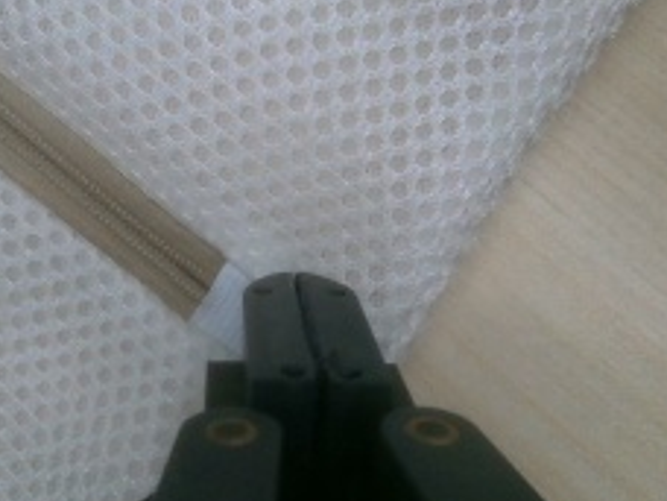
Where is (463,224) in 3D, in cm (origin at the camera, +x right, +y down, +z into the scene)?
(2.0, -0.4, 10.5)

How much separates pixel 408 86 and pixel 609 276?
0.145 feet

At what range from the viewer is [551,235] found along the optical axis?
109 millimetres

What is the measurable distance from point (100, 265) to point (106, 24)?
0.043 metres

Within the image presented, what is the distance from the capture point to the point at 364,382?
0.070 metres

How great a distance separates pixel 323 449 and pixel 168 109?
0.195 feet

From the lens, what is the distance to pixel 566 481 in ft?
0.351

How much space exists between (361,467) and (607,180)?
0.065 m

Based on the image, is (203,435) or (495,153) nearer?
(203,435)

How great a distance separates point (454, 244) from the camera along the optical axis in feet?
0.345

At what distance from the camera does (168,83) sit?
0.340 feet

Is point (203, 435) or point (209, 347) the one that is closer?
point (203, 435)

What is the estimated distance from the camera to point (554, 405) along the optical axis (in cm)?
10.7

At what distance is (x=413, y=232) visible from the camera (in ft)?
0.341

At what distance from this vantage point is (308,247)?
9.5cm

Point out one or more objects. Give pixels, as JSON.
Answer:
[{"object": "mesh", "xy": [320, 68]}]

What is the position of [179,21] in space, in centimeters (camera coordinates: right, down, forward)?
(-2.6, -3.8, 10.6)
